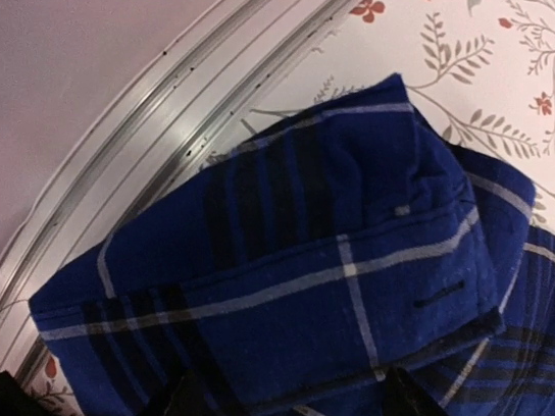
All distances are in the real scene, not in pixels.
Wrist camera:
Tell me how far it is between point (292, 363) and point (67, 180).
about 13.8 centimetres
Tell me how far it is between point (347, 168) and point (255, 328).
about 5.1 centimetres
Tell me how far it is between point (224, 309) and point (271, 286).
about 1.6 centimetres
Would you say point (347, 168) sits under 4 centimetres away from the camera? Answer yes or no.
no
